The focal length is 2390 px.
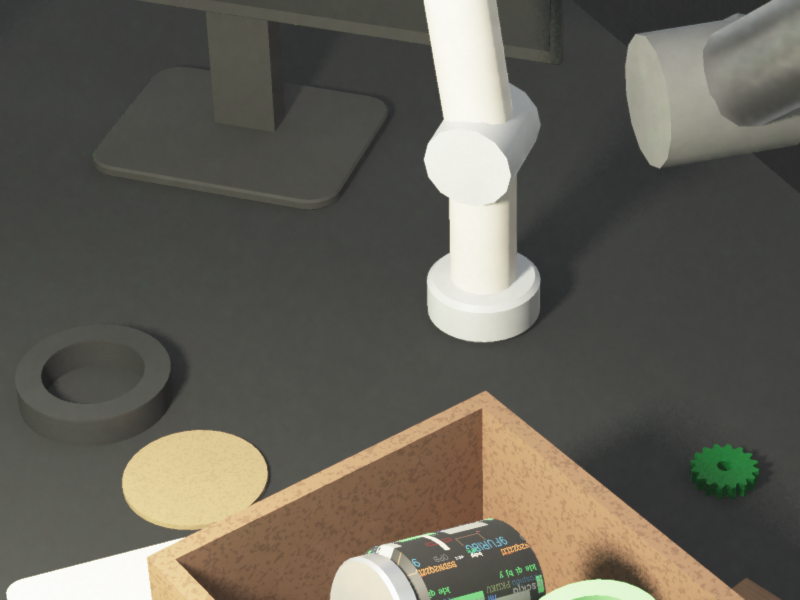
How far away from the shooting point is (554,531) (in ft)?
5.04

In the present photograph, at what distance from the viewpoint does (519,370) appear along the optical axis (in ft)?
5.84

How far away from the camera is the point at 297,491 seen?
1.49 meters

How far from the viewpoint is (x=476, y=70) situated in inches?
66.35

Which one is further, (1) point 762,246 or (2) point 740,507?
(1) point 762,246

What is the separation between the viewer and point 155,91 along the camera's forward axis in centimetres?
209.0

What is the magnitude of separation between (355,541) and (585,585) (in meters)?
0.21

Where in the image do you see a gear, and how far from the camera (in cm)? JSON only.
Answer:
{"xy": [724, 471], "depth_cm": 166.5}

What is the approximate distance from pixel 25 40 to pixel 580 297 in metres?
0.63

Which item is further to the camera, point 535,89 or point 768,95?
point 535,89

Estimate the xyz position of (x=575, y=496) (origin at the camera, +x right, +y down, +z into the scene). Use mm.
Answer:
(110, 123, 1497)

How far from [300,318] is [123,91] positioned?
37.7 centimetres

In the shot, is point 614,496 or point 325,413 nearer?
point 614,496

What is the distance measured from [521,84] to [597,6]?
3.453ft

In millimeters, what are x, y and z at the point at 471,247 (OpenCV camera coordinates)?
(53, -39, 1774)

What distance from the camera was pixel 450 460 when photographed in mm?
1560

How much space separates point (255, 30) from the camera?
6.487ft

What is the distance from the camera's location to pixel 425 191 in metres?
1.97
